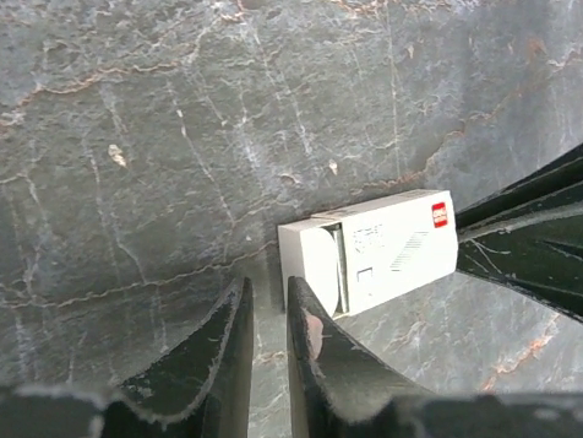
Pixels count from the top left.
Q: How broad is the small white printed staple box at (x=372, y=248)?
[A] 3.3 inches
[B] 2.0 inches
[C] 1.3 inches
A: [C]
